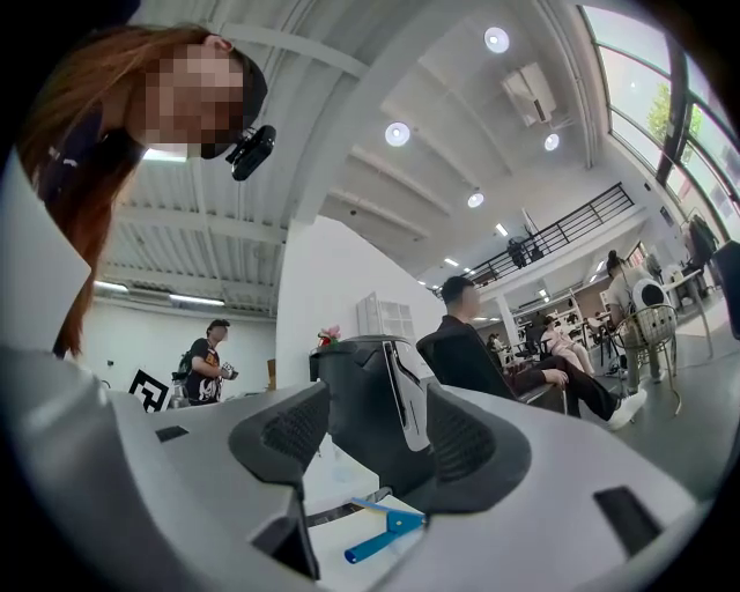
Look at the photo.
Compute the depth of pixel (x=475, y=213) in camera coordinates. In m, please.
approx. 5.535 metres
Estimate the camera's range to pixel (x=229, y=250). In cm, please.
approx. 220.9 centimetres
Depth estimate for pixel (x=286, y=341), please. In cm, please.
approx. 127.0 centimetres
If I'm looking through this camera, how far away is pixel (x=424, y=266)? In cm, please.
approx. 751.0 centimetres
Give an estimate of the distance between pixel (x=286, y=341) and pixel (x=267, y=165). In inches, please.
approx. 64.8 inches
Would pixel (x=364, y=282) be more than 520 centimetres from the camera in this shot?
no
